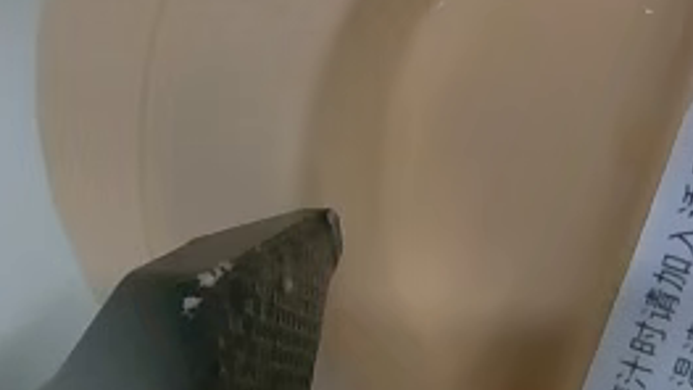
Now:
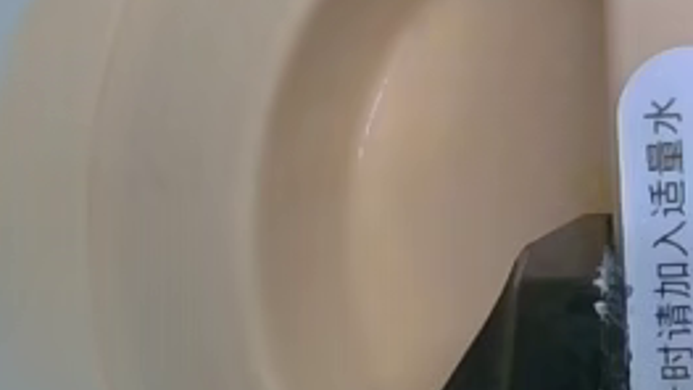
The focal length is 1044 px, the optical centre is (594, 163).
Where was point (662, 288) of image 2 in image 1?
moved
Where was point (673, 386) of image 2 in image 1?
moved
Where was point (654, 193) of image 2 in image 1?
moved
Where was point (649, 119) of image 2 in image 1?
moved
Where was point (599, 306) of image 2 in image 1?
on the gripper
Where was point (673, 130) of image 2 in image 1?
moved
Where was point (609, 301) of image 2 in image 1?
on the gripper
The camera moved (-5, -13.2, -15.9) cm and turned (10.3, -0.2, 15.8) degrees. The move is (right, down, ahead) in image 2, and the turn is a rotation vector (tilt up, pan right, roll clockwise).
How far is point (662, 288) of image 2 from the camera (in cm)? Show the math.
Match in image 1: it moved, so can't triangulate
Depth ≈ 9.2 cm
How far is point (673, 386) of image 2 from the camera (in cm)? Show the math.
Match in image 1: it moved, so can't triangulate
Depth ≈ 9.2 cm
